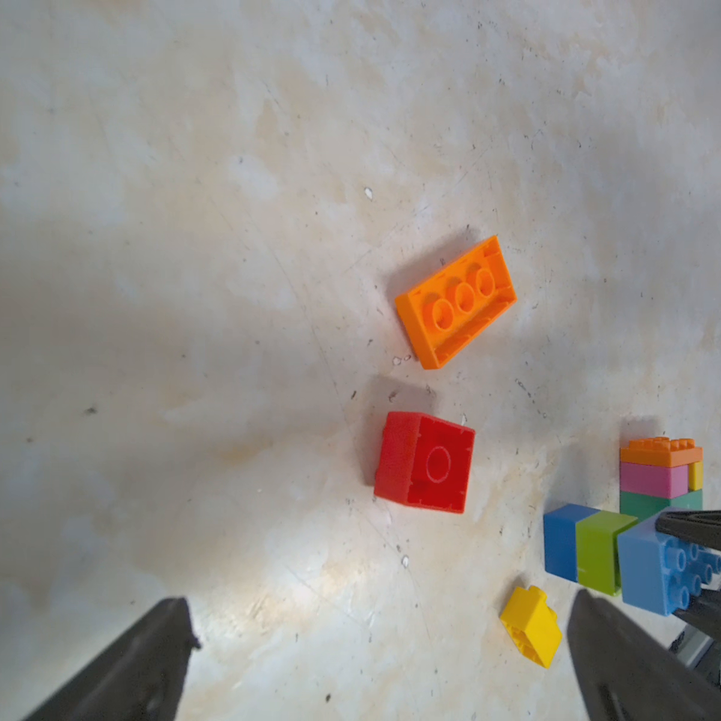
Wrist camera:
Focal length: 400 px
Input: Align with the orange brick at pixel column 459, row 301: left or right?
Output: right
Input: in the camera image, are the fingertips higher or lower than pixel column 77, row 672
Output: higher
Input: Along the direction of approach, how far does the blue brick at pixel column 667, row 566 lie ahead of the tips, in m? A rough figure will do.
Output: 0.07 m
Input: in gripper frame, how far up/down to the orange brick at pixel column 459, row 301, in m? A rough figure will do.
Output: 0.04 m up
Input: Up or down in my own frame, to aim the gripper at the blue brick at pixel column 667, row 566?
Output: down
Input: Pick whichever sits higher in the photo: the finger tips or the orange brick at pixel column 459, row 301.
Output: the orange brick at pixel column 459, row 301
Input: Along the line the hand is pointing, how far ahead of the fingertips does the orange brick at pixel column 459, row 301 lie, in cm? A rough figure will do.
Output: 11 cm
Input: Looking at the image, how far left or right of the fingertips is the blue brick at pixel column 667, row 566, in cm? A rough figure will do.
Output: 14 cm right
